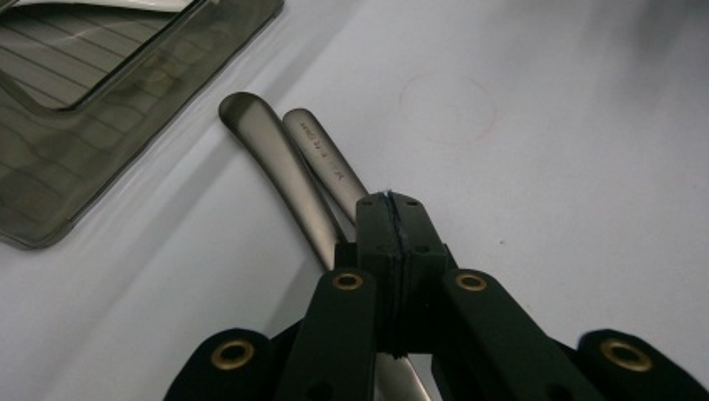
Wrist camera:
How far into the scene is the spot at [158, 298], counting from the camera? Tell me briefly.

I'd estimate 11.2cm.

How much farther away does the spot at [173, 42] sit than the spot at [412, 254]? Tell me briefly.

Looks like 5.1cm.

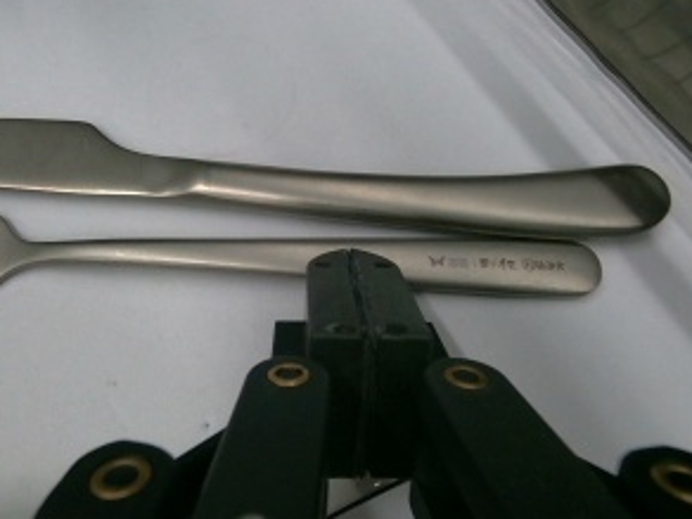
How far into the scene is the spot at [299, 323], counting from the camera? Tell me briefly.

I'd estimate 8.6cm.

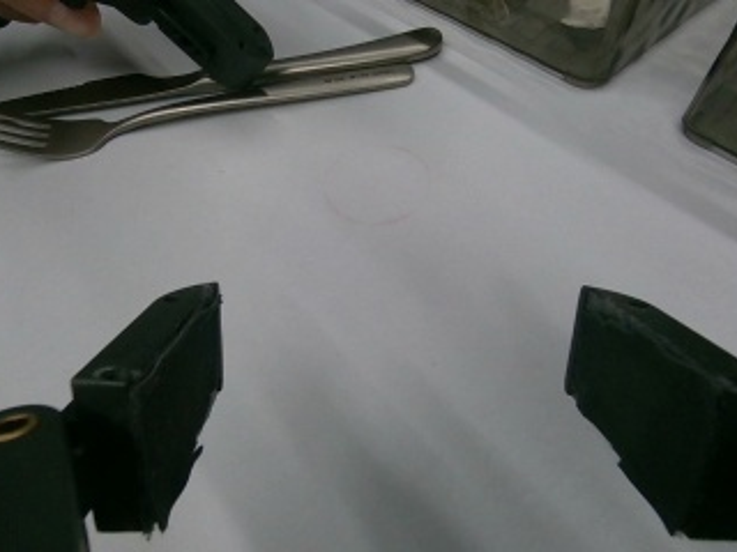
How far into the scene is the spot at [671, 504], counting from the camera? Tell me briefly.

I'd estimate 7.4cm.

